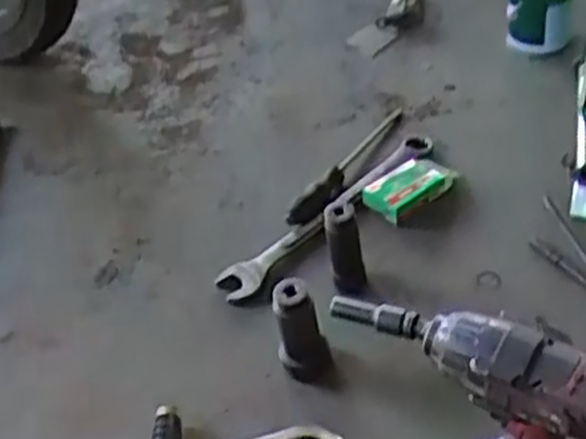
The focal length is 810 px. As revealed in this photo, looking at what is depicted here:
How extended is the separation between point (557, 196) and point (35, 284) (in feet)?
2.357

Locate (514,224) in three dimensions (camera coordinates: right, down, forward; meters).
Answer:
(0.313, 0.007, 1.139)

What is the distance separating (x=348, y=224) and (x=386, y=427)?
0.805 ft

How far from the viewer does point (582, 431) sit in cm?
59.5

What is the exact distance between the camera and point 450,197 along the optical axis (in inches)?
45.56

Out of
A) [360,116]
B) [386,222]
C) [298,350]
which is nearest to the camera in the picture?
[298,350]

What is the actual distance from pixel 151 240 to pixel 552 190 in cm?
56.2

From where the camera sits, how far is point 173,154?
4.120 feet

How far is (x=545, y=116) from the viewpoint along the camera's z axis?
48.98 inches

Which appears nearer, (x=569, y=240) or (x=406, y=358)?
(x=406, y=358)

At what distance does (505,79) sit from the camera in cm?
136.9

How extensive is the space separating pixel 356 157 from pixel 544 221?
285mm

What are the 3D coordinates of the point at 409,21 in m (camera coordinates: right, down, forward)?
(0.214, -0.363, 1.487)

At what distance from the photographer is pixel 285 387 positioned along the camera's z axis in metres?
0.914

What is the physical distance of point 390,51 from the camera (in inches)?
57.62

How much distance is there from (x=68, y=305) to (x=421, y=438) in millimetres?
493

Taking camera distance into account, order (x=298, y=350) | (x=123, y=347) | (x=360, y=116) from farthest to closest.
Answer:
(x=360, y=116) → (x=123, y=347) → (x=298, y=350)

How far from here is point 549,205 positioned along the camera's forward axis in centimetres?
110.5

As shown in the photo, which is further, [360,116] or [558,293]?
[360,116]

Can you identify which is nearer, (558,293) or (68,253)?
(558,293)

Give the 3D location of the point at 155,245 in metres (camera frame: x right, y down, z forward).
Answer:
(-0.188, 0.035, 1.118)

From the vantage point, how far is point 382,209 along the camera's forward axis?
3.635 ft

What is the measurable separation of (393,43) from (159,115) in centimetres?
44.8
